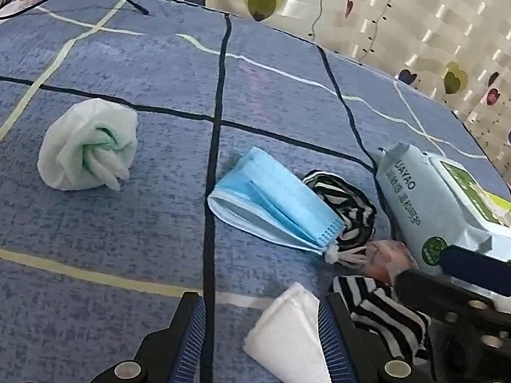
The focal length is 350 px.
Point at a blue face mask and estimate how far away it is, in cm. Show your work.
Location: (259, 197)
Endpoints: (227, 173), (325, 250)
Size in pixels = √((325 − 227)² + (250 − 173)²) = 125 px
Physical size ≈ 8.2 cm
Distance = focal length × physical size ÷ size in pixels = 350 × 8.2 ÷ 125 = 23.0 cm
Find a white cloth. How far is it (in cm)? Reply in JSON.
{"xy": [90, 145], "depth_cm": 17.9}
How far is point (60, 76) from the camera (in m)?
0.260
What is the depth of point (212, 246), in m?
0.216
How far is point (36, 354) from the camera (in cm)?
13.4
